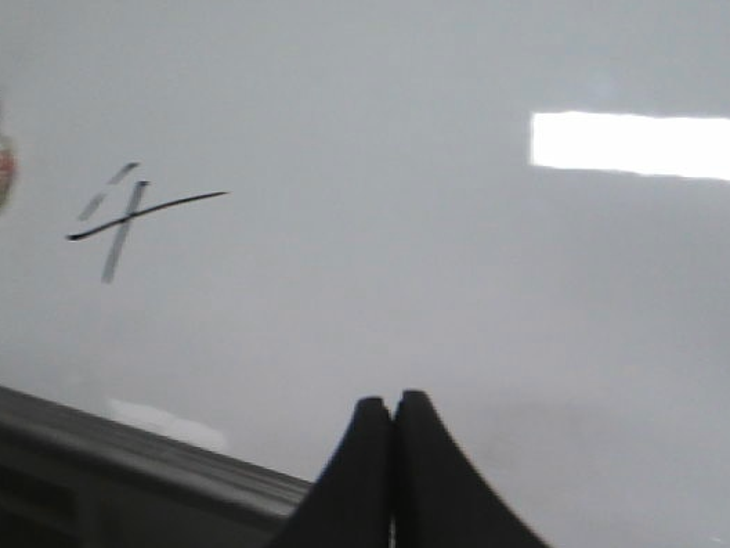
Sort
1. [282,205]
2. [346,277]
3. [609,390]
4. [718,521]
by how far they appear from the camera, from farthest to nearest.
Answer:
1. [282,205]
2. [346,277]
3. [609,390]
4. [718,521]

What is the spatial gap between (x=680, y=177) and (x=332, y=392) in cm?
18.3

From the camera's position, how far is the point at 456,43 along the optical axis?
345mm

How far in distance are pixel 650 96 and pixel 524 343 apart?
0.129m

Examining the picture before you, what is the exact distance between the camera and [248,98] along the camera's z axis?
1.253 feet

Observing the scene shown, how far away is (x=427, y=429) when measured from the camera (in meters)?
0.099

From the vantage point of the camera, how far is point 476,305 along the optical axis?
30.5 cm

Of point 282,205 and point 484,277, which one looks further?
point 282,205

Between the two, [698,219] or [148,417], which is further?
[148,417]

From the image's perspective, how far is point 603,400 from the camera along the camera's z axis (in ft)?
0.902

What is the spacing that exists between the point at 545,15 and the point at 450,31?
0.048 meters

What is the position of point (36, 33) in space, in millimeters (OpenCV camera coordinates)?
(-220, -161, 466)

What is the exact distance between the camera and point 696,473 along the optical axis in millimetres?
256

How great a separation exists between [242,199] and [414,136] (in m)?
0.098

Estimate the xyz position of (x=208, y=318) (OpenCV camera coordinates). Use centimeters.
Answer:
(-8.0, 2.3, 35.0)

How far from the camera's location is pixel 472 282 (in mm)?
309

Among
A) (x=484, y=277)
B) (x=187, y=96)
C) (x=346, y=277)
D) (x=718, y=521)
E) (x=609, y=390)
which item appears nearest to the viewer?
(x=718, y=521)

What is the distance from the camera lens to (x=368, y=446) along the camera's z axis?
95mm

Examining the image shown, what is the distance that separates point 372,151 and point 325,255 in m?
0.059

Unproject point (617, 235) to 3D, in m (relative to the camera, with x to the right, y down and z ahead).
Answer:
(0.111, -0.017, 0.293)

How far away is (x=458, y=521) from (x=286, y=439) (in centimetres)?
24.8

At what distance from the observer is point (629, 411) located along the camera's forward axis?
270 millimetres

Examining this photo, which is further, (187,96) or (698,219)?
(187,96)
